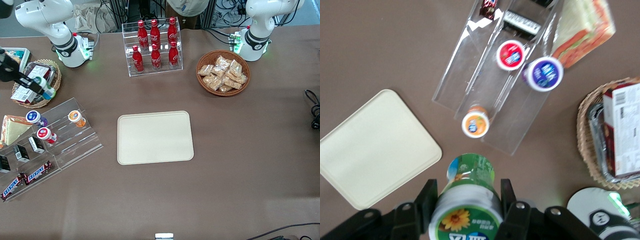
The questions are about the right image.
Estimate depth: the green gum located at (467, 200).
I'd say 0.128 metres.
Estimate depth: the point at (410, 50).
I'd say 0.530 metres.
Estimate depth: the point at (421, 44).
I'd say 0.525 metres.
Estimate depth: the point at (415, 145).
I'd say 0.597 metres.
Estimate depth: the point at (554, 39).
I'd say 0.356 metres.
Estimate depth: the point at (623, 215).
I'd say 0.496 metres.
